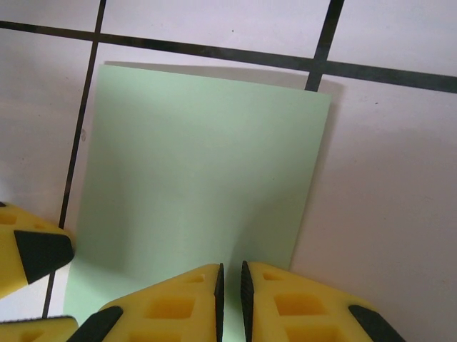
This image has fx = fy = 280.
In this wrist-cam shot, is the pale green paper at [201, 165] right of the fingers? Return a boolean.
false
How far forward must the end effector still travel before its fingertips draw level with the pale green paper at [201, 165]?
24 mm
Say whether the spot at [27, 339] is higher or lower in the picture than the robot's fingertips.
lower
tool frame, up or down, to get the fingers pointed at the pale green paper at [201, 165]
up
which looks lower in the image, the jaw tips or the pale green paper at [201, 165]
the jaw tips
